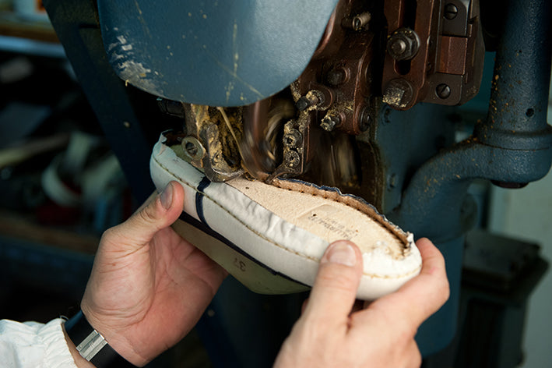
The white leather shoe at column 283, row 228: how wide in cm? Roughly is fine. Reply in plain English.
The breadth of the white leather shoe at column 283, row 228 is about 9 cm.
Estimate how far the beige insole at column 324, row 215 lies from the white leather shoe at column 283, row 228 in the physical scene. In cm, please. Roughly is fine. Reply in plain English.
distance from the white leather shoe at column 283, row 228 to the beige insole at column 324, row 215 is roughly 4 cm
